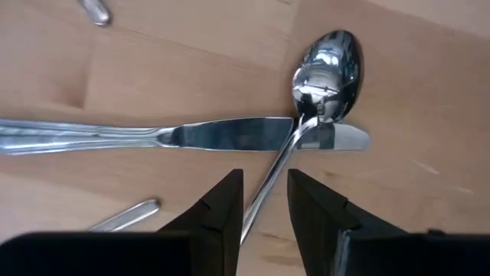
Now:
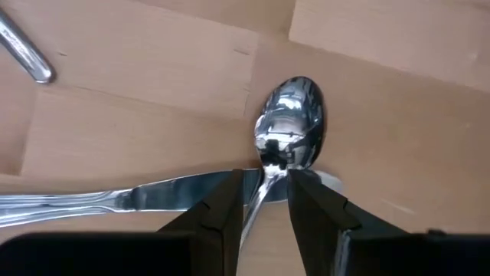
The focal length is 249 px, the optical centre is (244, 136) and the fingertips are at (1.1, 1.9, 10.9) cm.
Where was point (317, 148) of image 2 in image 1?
[349, 104]
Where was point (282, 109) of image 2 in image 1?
[319, 63]
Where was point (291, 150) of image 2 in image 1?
[324, 103]
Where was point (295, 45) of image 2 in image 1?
out of view
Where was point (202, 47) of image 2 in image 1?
out of view
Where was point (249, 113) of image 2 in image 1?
[288, 63]
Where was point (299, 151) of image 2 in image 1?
[331, 105]
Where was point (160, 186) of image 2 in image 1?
[201, 128]
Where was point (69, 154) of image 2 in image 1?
[122, 92]
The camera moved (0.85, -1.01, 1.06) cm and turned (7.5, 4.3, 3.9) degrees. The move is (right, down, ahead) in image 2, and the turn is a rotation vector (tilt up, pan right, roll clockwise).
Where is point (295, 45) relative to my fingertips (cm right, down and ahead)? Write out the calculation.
Same point in image 1: out of view, so can't triangulate
Estimated depth ≈ 13.0 cm
Right of the camera = (x - centre x) · depth / focal length = (295 - 244) · 13.0 / 249 = 2.7 cm
Down from the camera = (y - centre y) · depth / focal length = (45 - 136) · 13.0 / 249 = -4.8 cm
Offset = (right, down, depth) - fingertips = (2.7, -4.8, 13.0) - (1.1, 1.9, 10.9) = (1.6, -6.7, 2.1) cm
Between the fingers? no
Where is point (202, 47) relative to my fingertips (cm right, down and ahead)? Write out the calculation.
Same point in image 1: out of view, so can't triangulate
Estimated depth ≈ 12.6 cm
Right of the camera = (x - centre x) · depth / focal length = (202 - 244) · 12.6 / 249 = -2.1 cm
Down from the camera = (y - centre y) · depth / focal length = (47 - 136) · 12.6 / 249 = -4.5 cm
Offset = (right, down, depth) - fingertips = (-2.1, -4.5, 12.6) - (1.1, 1.9, 10.9) = (-3.2, -6.4, 1.7) cm
Between the fingers? no
